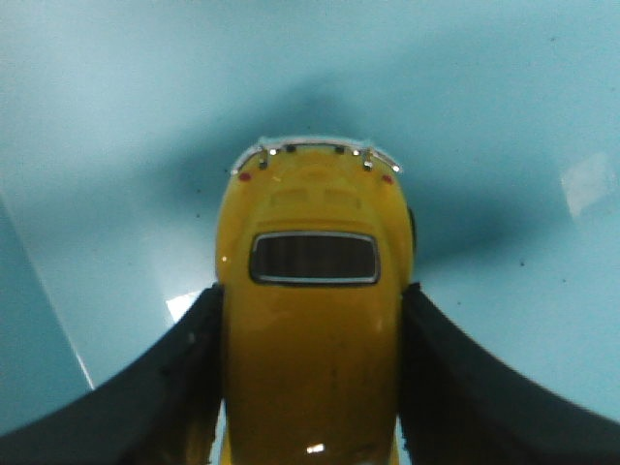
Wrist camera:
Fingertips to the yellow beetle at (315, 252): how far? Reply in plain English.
I estimate 30 mm.
